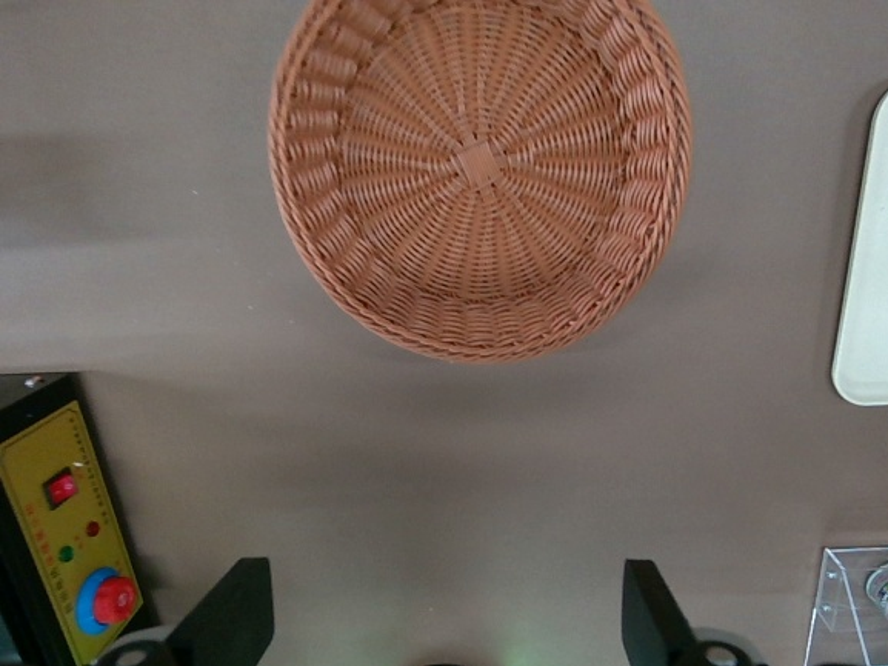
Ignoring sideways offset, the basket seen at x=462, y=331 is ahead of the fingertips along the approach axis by 32 centimeters.
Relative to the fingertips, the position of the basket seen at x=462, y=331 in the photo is higher.
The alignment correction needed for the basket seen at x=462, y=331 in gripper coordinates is 1 centimeter to the left and 4 centimeters up.
